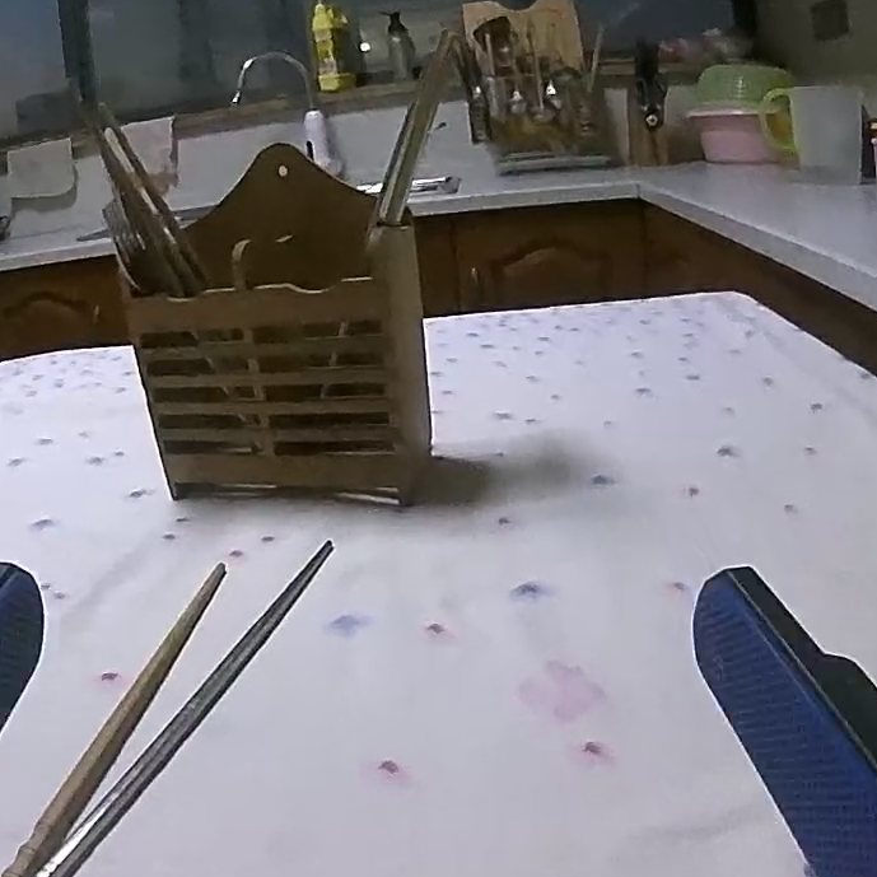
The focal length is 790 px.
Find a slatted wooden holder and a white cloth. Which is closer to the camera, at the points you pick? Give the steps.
Slatted wooden holder: at (285, 379), depth ≈ 39.5 cm
White cloth: at (470, 857), depth ≈ 17.7 cm
Depths: 17.7 < 39.5
Closer to the camera: white cloth
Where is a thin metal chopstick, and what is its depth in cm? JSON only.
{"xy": [94, 827], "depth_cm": 19.6}
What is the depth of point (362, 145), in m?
1.953
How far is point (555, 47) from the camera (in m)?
1.696
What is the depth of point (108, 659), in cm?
28.5
